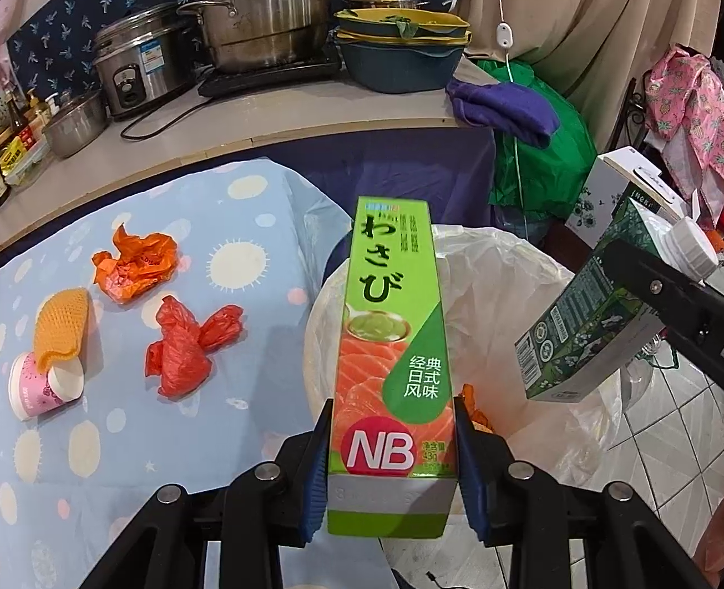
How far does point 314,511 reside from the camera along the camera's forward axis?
73mm

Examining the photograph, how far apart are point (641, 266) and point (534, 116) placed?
445 millimetres

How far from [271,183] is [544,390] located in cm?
38.8

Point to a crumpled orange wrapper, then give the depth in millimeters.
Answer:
[133,262], 313 millimeters

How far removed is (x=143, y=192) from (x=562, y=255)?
0.877 m

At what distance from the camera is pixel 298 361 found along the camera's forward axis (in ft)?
0.893

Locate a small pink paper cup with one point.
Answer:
(39, 387)

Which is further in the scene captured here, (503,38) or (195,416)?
(503,38)

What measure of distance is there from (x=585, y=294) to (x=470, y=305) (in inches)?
8.67

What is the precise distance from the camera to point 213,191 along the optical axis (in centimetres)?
41.1

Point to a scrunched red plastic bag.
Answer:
(187, 346)

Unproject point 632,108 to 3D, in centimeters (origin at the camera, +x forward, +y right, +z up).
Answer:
(68.3, 80.7, 60.0)

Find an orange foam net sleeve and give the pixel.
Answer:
(62,323)

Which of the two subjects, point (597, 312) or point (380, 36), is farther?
point (380, 36)

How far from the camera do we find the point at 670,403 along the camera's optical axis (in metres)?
0.864

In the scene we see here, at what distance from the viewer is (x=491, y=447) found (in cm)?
8.2

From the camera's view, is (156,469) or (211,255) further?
(211,255)

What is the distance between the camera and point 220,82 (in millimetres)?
526

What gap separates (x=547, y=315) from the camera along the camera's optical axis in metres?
0.169

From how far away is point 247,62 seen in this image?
0.523 m

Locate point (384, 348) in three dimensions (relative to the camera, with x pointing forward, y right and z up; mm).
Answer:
(117, 8, -19)
